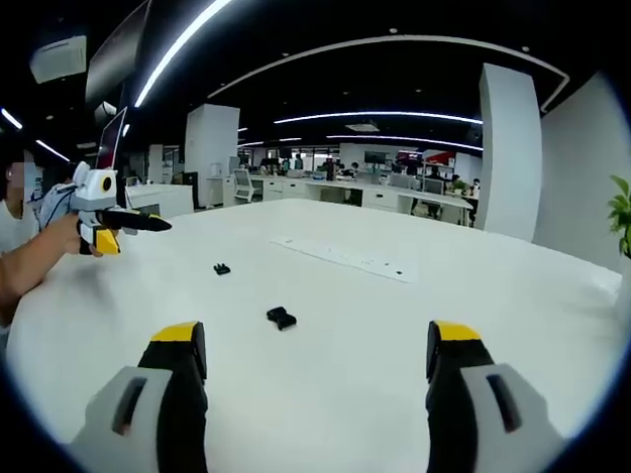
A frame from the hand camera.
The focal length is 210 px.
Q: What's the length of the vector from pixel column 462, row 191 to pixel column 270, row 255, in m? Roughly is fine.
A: approx 4.7 metres
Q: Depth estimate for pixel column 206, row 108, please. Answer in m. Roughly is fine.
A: The camera is 3.6 metres from pixel column 206, row 108.
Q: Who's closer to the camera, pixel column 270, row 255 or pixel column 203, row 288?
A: Pixel column 203, row 288 is closer to the camera.
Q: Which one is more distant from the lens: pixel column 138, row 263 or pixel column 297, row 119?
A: Pixel column 297, row 119, I'd say.
